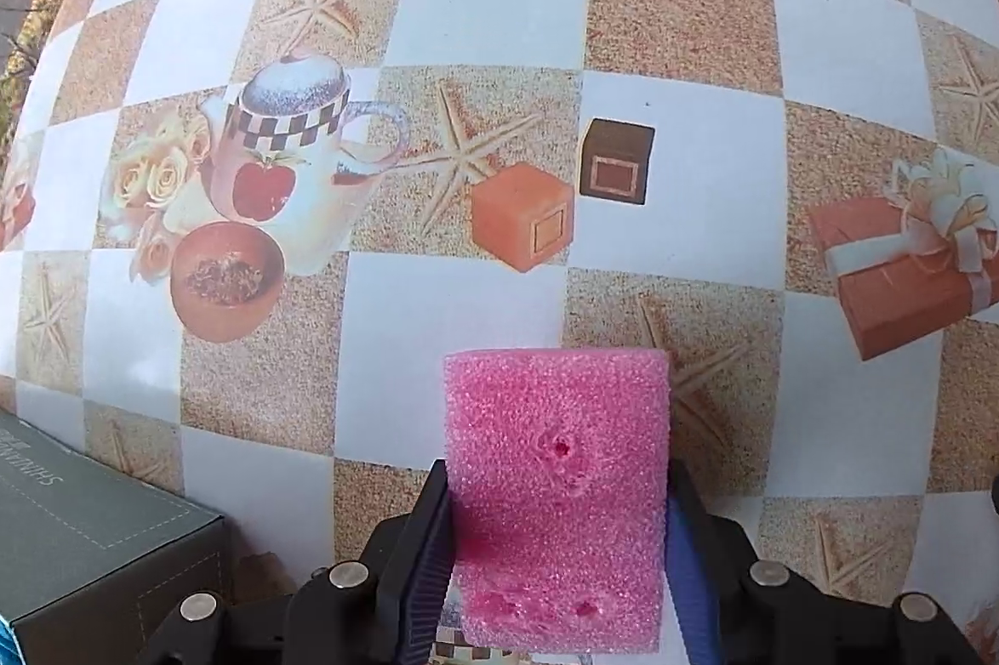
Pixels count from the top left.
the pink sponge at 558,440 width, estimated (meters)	0.043
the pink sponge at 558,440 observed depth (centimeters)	10.2
